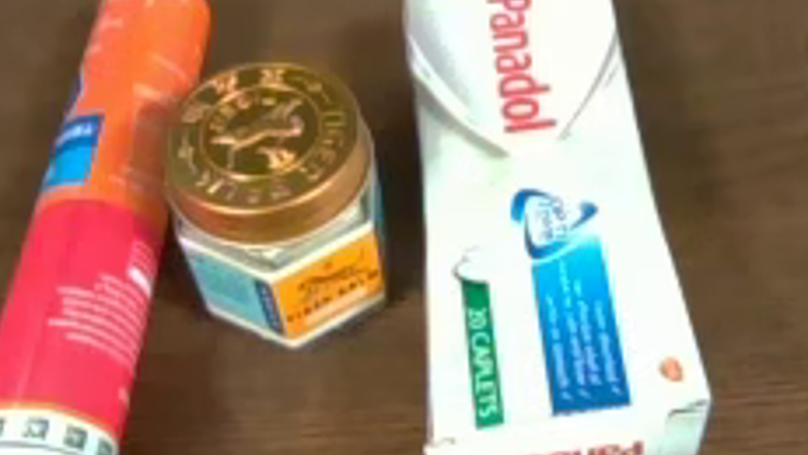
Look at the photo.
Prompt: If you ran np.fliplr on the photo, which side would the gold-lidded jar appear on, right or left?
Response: Right.

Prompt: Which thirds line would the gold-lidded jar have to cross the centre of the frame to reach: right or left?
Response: Right.

